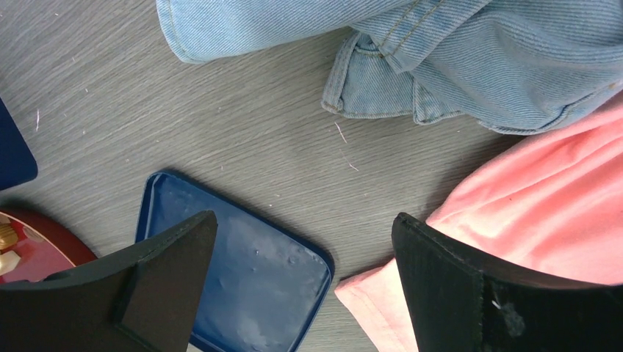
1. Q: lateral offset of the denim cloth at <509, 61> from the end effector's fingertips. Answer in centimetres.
8.2 centimetres to the right
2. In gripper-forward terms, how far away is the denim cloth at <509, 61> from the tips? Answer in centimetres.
~3.2 centimetres
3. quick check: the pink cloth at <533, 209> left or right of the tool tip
Right
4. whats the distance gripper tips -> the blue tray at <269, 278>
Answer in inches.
~6.2 inches
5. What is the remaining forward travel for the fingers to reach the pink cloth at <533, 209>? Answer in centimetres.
~2.7 centimetres
